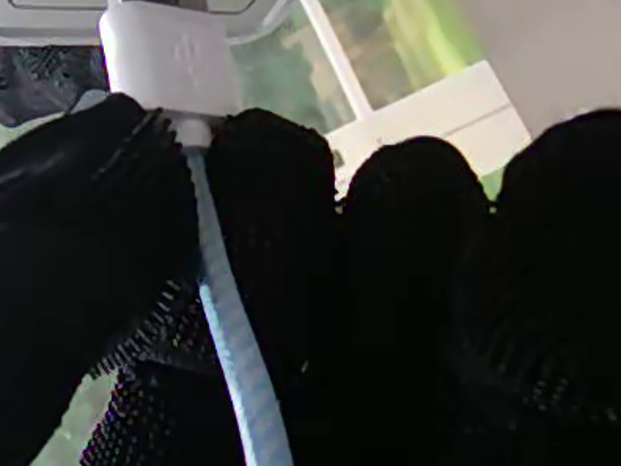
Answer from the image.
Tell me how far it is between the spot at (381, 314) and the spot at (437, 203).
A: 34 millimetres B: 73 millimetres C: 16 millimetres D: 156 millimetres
C
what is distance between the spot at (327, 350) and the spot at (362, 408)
8 millimetres
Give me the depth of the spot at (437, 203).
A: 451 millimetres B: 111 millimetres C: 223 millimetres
B
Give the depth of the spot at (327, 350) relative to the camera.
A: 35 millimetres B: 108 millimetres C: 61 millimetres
B
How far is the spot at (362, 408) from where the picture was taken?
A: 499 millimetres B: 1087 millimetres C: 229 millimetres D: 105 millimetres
D
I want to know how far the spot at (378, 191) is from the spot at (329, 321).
18 millimetres
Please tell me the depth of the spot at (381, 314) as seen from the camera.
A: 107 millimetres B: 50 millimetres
A
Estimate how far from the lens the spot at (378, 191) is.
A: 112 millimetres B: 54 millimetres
A
